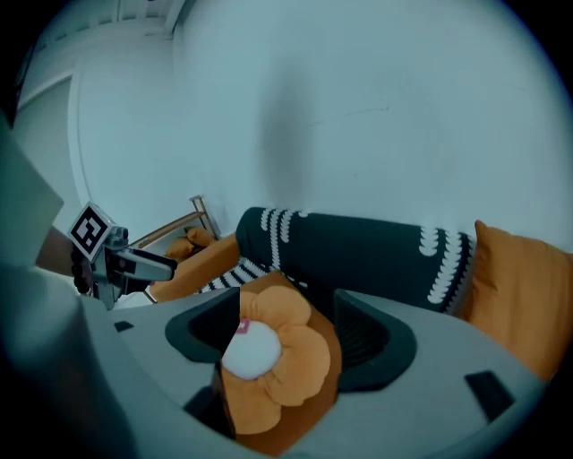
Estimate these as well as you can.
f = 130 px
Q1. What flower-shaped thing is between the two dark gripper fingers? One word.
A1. Cushion

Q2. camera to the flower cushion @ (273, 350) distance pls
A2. 8 in

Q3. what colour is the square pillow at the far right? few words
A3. Mustard orange

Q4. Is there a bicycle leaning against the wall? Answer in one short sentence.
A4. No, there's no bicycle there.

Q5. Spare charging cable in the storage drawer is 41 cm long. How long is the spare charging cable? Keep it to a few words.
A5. 41 cm

